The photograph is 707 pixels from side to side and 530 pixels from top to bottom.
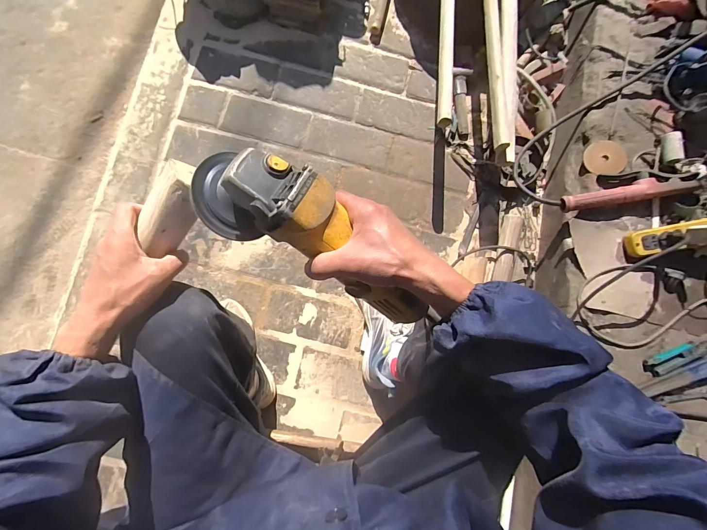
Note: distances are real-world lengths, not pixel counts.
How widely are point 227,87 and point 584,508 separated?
1.134m

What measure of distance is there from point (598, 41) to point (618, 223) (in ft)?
1.731

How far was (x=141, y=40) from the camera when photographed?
3.945 ft

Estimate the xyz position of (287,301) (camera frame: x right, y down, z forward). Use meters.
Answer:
(-0.175, 0.097, 0.877)

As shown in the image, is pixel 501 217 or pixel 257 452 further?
pixel 501 217

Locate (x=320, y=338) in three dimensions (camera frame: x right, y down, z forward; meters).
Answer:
(-0.087, 0.192, 0.864)

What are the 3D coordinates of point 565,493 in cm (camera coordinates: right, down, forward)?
(16.5, 17.7, 25.7)

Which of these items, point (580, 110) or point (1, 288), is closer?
point (580, 110)

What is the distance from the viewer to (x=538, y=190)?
95.5 cm

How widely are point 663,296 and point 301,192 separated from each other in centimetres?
89.0

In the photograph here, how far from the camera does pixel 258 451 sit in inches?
17.40

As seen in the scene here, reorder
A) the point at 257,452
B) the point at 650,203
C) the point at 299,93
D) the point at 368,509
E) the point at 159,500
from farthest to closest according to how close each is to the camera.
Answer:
1. the point at 299,93
2. the point at 650,203
3. the point at 257,452
4. the point at 159,500
5. the point at 368,509

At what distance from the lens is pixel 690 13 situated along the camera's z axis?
34.36 inches

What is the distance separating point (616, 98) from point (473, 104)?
36.0 centimetres

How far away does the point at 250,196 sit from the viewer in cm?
30.6

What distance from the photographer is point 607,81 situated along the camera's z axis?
2.889ft

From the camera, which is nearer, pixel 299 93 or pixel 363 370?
pixel 363 370

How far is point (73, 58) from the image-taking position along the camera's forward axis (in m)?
1.161

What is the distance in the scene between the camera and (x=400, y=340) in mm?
746

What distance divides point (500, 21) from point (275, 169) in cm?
87.7

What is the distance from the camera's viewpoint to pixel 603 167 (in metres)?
0.830

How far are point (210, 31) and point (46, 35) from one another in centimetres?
68.9

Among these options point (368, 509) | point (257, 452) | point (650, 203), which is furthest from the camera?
point (650, 203)
